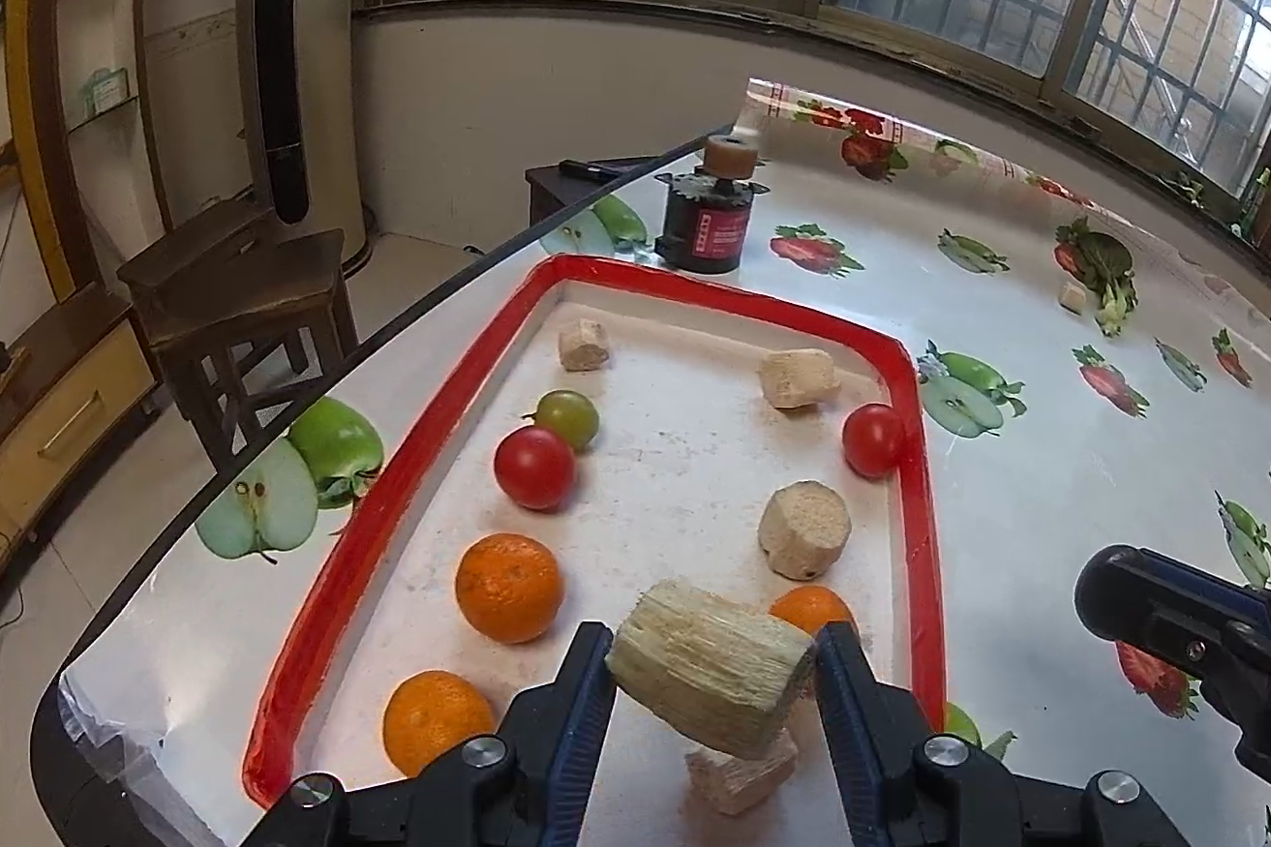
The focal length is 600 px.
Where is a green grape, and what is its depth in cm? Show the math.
Pixel: (566, 416)
Edges: (541, 397), (595, 435)
Size in pixels = sqrt((595 - 541)^2 + (435 - 397)^2) = 66 px
Actual size: about 2.8 cm
Depth = focal length * actual size / size in pixels = 600 * 2.8 / 66 = 25.5 cm
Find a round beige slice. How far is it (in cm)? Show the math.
Pixel: (803, 530)
Edges: (780, 575), (825, 486)
Size in pixels = sqrt((825 - 780)^2 + (575 - 486)^2) = 100 px
Actual size: about 3.8 cm
Depth = focal length * actual size / size in pixels = 600 * 3.8 / 100 = 22.8 cm
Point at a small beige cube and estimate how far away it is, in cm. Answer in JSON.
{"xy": [741, 777], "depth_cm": 15.6}
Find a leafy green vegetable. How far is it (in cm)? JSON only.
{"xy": [1104, 269], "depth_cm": 53.0}
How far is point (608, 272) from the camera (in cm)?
31.2
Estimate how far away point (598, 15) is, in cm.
113.8
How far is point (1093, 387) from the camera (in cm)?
39.6
